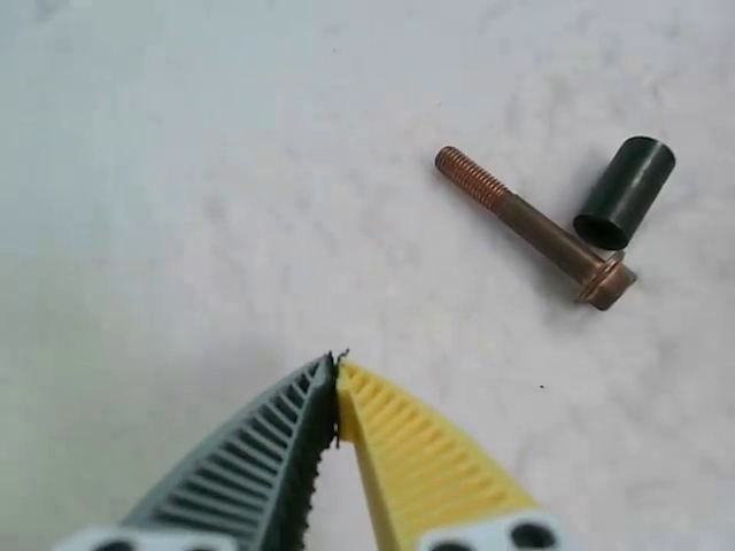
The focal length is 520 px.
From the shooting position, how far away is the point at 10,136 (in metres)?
0.216

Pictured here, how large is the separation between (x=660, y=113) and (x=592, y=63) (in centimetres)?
3.1

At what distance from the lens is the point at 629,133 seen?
0.184m

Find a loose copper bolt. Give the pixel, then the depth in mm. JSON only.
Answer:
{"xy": [534, 224], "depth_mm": 165}

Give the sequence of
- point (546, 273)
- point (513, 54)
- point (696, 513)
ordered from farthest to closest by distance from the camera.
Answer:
point (513, 54), point (546, 273), point (696, 513)

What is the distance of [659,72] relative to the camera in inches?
7.54

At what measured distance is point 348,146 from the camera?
19.6 centimetres

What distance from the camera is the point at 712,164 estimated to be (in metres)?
0.177

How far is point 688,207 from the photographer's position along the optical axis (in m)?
0.173

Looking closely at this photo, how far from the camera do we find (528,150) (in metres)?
0.186

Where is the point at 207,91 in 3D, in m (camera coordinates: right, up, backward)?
(-0.066, 0.076, -0.212)

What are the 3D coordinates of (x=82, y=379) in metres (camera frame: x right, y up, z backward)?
(-0.096, -0.034, -0.174)

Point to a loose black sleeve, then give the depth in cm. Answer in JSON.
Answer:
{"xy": [624, 193], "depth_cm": 16.1}

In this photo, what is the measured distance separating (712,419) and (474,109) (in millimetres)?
128

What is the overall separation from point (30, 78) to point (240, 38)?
0.310ft

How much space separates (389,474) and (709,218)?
0.473 feet

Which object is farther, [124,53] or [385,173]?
[124,53]

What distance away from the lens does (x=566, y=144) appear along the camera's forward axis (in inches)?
7.30

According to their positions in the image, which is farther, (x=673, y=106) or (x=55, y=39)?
(x=55, y=39)
